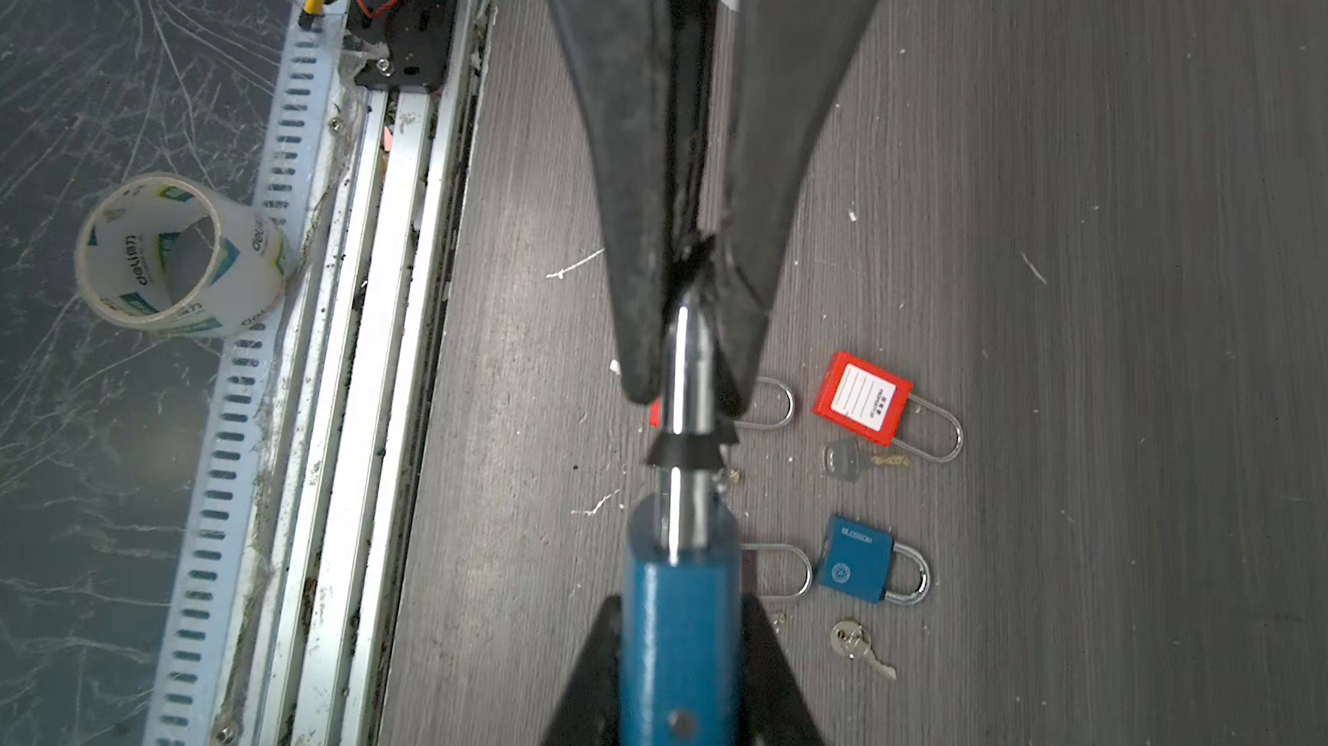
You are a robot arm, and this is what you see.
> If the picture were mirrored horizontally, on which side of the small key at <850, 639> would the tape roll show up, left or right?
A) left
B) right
B
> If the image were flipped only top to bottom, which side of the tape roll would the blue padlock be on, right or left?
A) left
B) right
B
